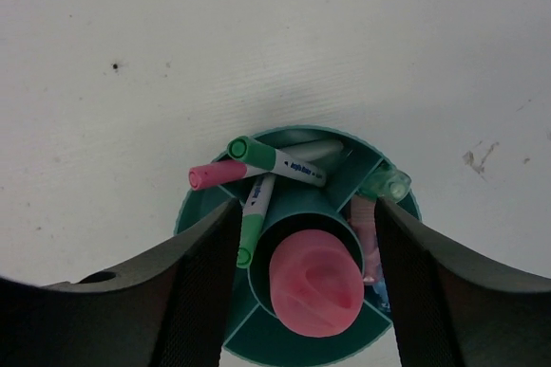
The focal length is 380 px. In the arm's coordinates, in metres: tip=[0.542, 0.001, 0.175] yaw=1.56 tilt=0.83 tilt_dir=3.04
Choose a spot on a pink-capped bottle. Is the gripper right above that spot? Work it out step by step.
Pink-capped bottle: pixel (315, 285)
Going straight down, the gripper lands at: (296, 173)
Error right in the image ≈ 0.003 m
Error up in the image ≈ -0.038 m
Image right, in the arm's axes = (cos(yaw), sin(yaw)) = (cos(1.56), sin(1.56)) = (0.011, 1.000)
Image up, in the arm's axes = (-sin(yaw), cos(yaw)) = (-1.000, 0.011)
Move = error right · image right + error up · image up = 0.003 · (0.011, 1.000) + (-0.038) · (-1.000, 0.011) = (0.038, 0.003) m
Goal = tip + move = (0.542, 0.001) + (0.038, 0.003) = (0.580, 0.004) m
Length of the move = √(0.038² + 0.003²) = 0.038 m
Lined up (within 0.02 m)? 0.038 ≥ 0.02, so no
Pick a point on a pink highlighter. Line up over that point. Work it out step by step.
Pink highlighter: pixel (217, 174)
Going straight down, the gripper lands at: (296, 173)
Error right in the image ≈ -0.044 m
Error up in the image ≈ 0.003 m
Image right, in the arm's axes = (cos(yaw), sin(yaw)) = (cos(1.56), sin(1.56)) = (0.011, 1.000)
Image up, in the arm's axes = (-sin(yaw), cos(yaw)) = (-1.000, 0.011)
Move = error right · image right + error up · image up = -0.044 · (0.011, 1.000) + 0.003 · (-1.000, 0.011) = (-0.003, -0.044) m
Goal = tip + move = (0.542, 0.001) + (-0.003, -0.044) = (0.539, -0.043) m
Length of the move = √((-0.003)² + (-0.044)²) = 0.044 m
Lined up before moving (within 0.02 m)? 0.044 ≥ 0.02, so no
